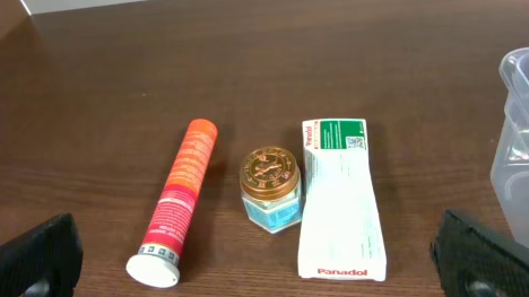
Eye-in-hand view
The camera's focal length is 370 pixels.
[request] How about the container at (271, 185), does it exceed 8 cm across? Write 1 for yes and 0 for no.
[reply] 0
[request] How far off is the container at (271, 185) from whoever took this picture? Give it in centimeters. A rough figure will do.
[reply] 24
